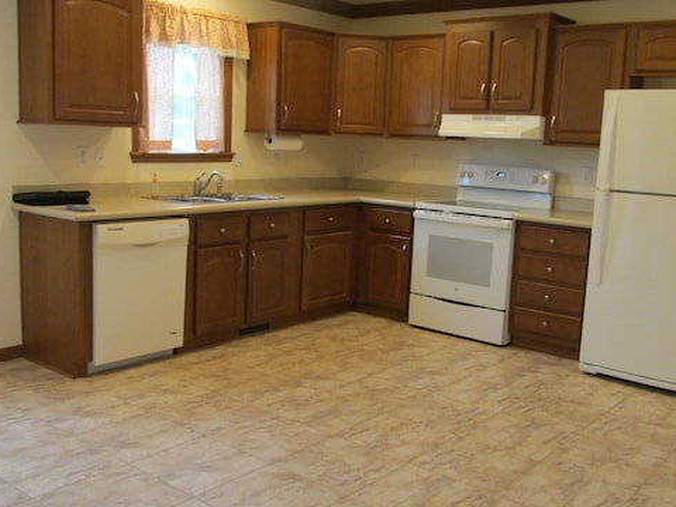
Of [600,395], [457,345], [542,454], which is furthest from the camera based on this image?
[457,345]

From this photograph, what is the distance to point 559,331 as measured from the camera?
4855 mm

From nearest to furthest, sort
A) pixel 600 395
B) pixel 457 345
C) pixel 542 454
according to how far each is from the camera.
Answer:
pixel 542 454
pixel 600 395
pixel 457 345

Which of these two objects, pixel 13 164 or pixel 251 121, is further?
pixel 251 121

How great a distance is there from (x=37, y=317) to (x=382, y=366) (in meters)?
2.00

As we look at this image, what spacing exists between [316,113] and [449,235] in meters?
1.42

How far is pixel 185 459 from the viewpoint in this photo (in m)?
3.17

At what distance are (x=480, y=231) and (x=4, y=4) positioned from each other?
314 centimetres

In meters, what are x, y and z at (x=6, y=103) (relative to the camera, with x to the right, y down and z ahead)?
(-1.82, -0.82, 4.19)

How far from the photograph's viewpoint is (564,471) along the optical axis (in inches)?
127

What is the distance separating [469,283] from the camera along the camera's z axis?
5.19 metres

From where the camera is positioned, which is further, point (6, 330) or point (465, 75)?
point (465, 75)

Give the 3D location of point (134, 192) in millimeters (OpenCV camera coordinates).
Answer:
(-1315, -396, 4945)

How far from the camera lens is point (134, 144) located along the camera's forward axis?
16.0 feet

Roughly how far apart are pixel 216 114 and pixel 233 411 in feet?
8.16

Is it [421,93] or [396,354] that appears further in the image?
[421,93]

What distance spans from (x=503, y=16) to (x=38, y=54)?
302cm

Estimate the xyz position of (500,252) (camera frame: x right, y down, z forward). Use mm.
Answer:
(1068, -5, 5006)

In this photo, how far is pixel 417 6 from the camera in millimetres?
6051

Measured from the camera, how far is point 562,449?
3440mm

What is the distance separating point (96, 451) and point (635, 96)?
3280mm

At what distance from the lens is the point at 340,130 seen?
5922 millimetres

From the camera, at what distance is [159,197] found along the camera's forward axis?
196 inches
